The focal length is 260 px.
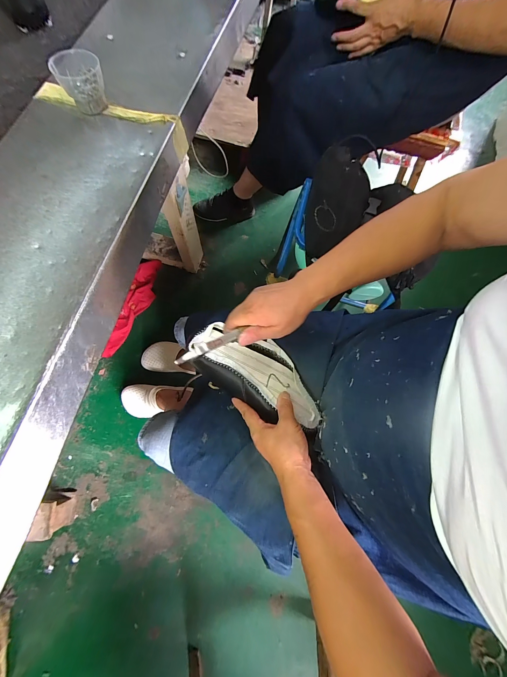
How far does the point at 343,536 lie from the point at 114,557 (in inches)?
35.06

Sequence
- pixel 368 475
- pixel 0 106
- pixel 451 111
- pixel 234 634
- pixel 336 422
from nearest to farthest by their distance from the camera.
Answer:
pixel 368 475, pixel 336 422, pixel 0 106, pixel 451 111, pixel 234 634

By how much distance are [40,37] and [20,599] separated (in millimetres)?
1444

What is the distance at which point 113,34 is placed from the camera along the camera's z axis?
1.502 ft

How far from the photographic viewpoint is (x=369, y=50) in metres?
0.675

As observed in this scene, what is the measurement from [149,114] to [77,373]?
392mm

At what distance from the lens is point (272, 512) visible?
0.375 metres

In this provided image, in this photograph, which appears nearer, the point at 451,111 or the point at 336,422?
the point at 336,422

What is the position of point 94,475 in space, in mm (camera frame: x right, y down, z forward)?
(-542, 468, 887)

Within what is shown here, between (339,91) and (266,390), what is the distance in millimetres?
806

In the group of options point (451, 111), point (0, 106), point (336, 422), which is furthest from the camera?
point (451, 111)

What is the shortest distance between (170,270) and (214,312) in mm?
243

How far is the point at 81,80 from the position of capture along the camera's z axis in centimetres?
37.0

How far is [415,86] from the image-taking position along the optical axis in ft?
2.103

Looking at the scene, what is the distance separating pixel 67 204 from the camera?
0.353 m

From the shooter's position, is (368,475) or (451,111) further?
(451,111)

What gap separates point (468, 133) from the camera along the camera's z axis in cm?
143.3

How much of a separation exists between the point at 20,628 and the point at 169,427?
3.104ft

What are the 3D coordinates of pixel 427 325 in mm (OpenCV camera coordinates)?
(205, -15, 305)

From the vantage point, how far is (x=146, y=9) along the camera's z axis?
19.15 inches

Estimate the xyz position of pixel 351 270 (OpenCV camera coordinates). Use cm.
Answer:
(12.9, -9.0, 34.2)

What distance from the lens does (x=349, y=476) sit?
1.043 ft

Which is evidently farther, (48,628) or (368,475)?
(48,628)
